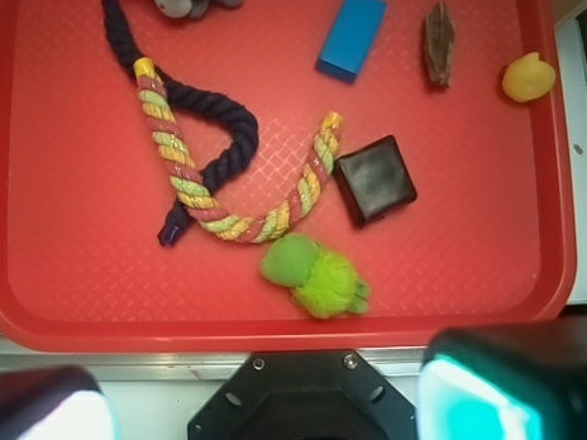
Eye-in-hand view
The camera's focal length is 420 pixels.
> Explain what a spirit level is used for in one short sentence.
A spirit level is used to check whether a surface is perfectly horizontal or vertical.
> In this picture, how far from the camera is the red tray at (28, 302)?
From the lens, the red tray at (28, 302) is about 270 millimeters away.
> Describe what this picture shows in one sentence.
A robot gripper is held over a red tray with a handful of small toys, blocks and pieces of rope scattered on it.
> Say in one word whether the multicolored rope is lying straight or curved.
Curved
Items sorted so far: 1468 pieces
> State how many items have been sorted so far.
1468 pieces
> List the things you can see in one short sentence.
There are two twisted ropes, a blue block, a dark square block, a green fluffy toy, a small yellow object, a brown pod-like object and part of a gray toy on a red tray.
